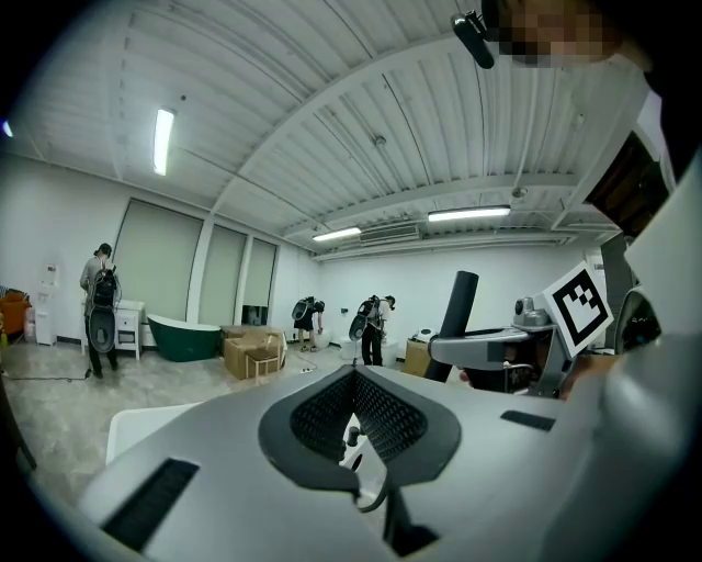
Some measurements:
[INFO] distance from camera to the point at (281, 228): 3.893 metres
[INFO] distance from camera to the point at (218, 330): 2.382 metres
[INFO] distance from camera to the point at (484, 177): 1.610 metres
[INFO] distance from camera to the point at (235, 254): 3.247 metres
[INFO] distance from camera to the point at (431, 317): 3.255 metres
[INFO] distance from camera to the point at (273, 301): 3.928 metres
